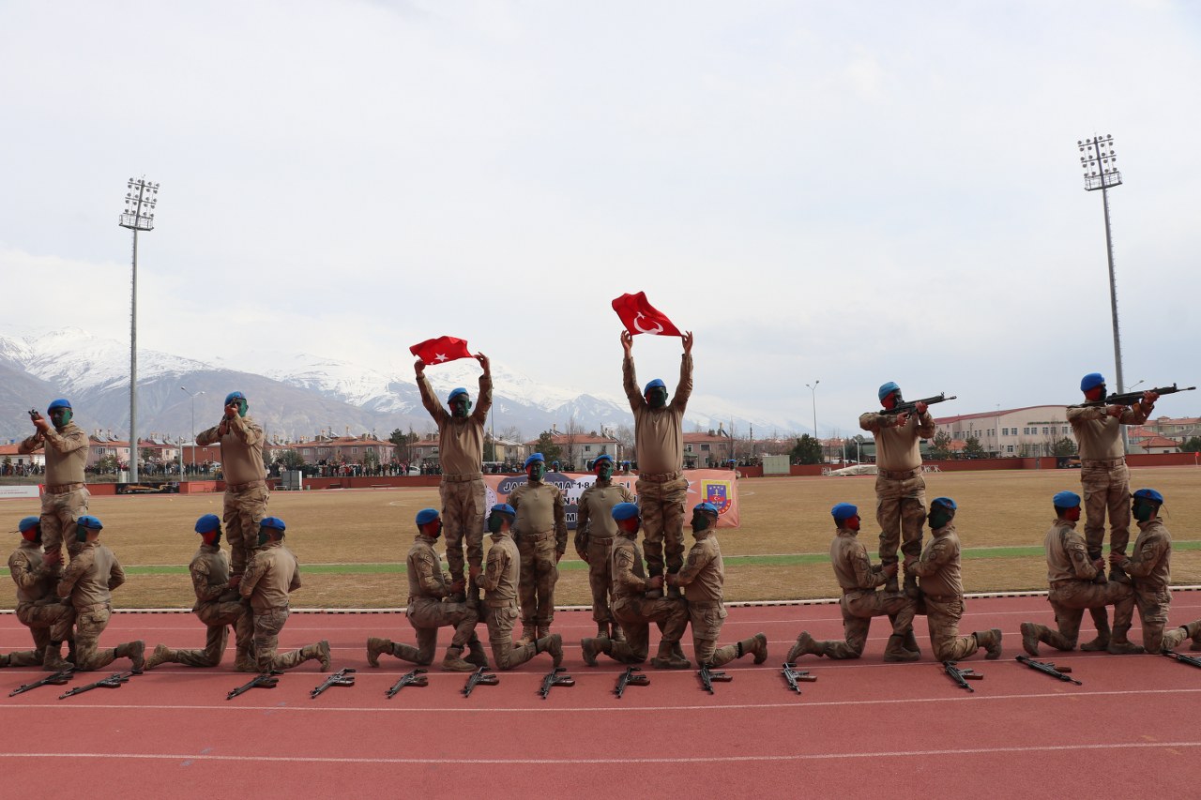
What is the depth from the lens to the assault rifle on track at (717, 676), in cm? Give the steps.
Opposite edges: (698, 676), (732, 676)
Real size across the line of sight ≈ 33.9 cm
Size in pixels = 732 − 698 = 34 px
Focal length ≈ 860 px
Distance from the camera = focal length × real size ÷ size in pixels = 860 × 33.9 ÷ 34 = 857.5 cm
